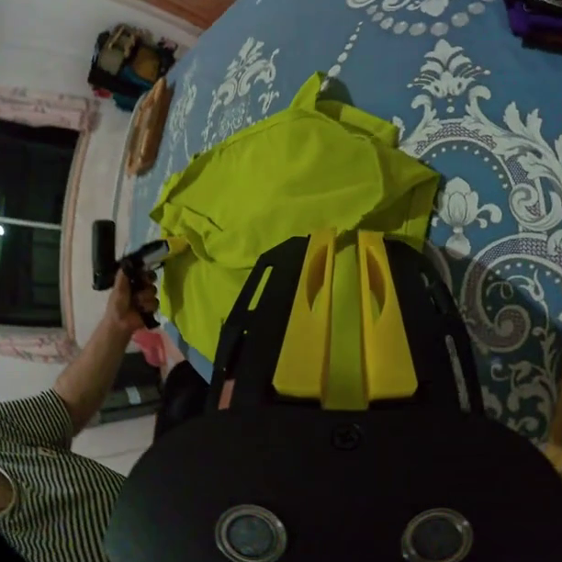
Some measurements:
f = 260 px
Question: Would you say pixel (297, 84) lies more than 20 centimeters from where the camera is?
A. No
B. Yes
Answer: B. Yes

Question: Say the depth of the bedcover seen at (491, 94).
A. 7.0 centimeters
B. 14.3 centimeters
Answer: B. 14.3 centimeters

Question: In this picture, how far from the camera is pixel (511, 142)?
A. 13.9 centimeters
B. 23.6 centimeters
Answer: A. 13.9 centimeters

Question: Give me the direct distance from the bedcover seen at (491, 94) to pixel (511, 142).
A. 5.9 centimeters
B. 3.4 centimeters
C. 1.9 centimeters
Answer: A. 5.9 centimeters

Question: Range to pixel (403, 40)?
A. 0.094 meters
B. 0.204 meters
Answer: B. 0.204 meters

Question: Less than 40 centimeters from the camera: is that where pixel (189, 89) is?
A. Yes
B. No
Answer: B. No

